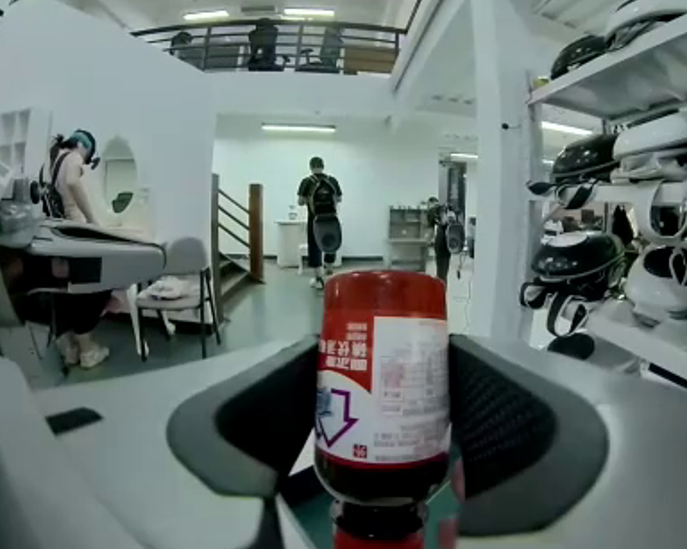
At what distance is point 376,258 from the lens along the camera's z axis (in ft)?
16.143

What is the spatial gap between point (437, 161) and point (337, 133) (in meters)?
1.918

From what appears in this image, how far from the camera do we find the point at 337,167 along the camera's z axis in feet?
14.598

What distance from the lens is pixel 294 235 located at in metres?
4.469

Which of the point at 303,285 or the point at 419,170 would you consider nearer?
the point at 303,285

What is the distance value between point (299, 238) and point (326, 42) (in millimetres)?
3097

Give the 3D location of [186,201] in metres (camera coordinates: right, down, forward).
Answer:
(-1.241, -0.519, 1.973)

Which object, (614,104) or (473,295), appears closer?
(614,104)

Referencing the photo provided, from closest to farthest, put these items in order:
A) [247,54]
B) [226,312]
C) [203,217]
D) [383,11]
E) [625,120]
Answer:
[625,120] < [203,217] < [226,312] < [247,54] < [383,11]

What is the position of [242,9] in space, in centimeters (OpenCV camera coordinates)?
(-275.5, -608.7, 449.2)

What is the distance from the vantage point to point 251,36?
9.647 feet

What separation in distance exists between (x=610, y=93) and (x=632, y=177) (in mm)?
506

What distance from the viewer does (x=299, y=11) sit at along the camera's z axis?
14.687ft

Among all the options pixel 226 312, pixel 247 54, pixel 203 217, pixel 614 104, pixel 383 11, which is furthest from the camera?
pixel 383 11

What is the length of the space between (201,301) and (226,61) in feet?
11.718

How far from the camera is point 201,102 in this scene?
70.37 inches

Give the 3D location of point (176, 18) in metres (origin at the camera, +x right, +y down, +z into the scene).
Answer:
(-4.603, -6.015, 4.501)

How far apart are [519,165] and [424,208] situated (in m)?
3.842

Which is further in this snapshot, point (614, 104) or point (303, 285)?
point (303, 285)

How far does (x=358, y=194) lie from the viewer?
4590 millimetres

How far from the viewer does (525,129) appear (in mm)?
880

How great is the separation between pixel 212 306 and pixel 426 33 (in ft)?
9.209

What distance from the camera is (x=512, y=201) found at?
0.997 metres
